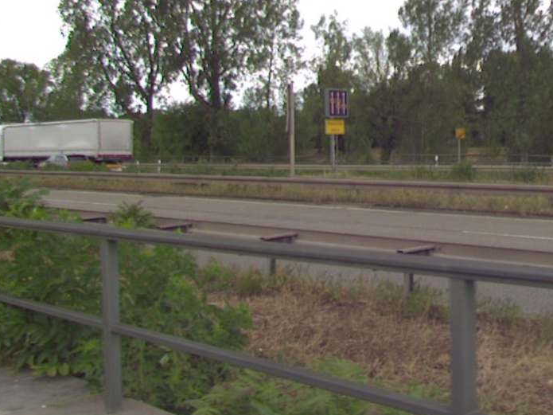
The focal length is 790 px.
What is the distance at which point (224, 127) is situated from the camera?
72.3 meters

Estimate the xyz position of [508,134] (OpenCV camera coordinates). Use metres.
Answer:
(17.26, -5.29, 57.47)

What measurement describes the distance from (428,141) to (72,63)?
38.2 m

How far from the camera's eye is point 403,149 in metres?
63.8

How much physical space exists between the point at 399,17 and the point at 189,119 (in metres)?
26.3

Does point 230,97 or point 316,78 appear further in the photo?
point 230,97

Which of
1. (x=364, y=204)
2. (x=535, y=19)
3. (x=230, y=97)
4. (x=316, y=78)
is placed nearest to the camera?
(x=364, y=204)

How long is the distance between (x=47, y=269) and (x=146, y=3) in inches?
2219

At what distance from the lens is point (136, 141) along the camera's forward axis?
54.0 meters

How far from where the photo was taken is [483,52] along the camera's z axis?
161 feet

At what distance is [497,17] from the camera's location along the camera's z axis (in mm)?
47812

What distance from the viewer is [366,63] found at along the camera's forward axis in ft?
186

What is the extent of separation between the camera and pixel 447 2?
2137 inches

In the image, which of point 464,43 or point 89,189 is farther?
point 464,43

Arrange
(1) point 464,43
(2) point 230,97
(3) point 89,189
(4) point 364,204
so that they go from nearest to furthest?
(4) point 364,204 < (3) point 89,189 < (1) point 464,43 < (2) point 230,97

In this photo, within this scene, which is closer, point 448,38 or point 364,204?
point 364,204

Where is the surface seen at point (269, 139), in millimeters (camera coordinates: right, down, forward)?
(-503, -5540, 67525)

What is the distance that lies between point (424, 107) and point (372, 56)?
7195 millimetres

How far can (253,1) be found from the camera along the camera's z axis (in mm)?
67047

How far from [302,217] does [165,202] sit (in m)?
8.67

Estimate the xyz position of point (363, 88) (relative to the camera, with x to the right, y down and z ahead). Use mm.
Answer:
(6391, -8572, 58202)

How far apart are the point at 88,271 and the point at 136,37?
6025 centimetres

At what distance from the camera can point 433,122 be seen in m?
55.3
